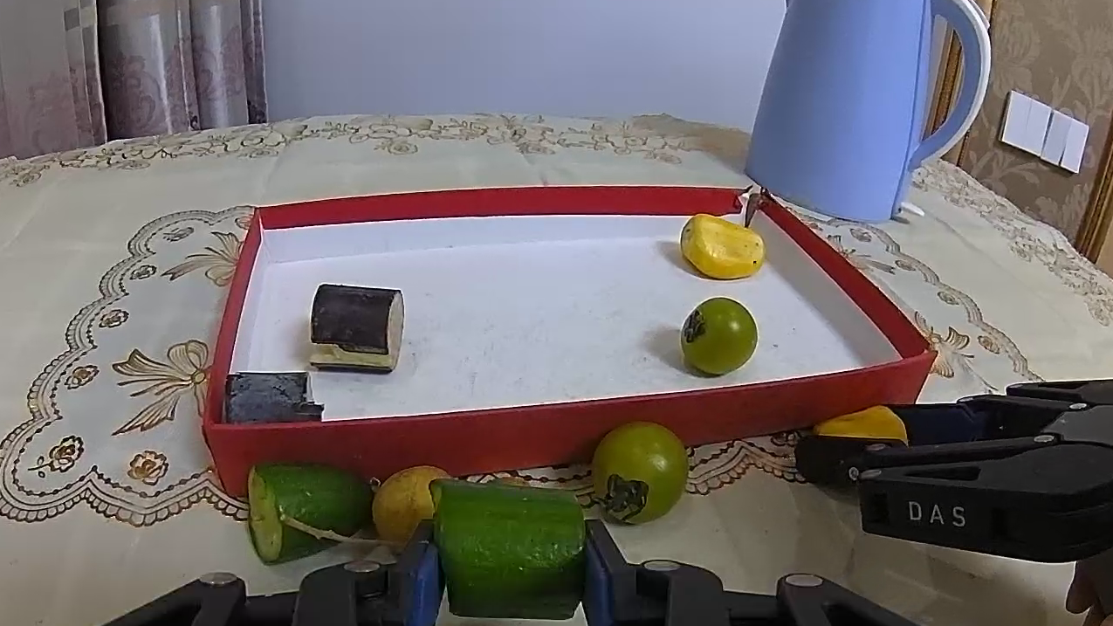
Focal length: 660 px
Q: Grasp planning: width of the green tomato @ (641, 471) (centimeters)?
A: 3.3 cm
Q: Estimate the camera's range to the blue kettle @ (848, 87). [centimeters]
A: 44.8 cm
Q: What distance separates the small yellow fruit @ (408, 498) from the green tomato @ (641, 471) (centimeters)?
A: 7.5 cm
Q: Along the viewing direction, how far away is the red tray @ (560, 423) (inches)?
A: 8.8 in
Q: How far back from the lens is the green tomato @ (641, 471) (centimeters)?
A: 20.7 cm
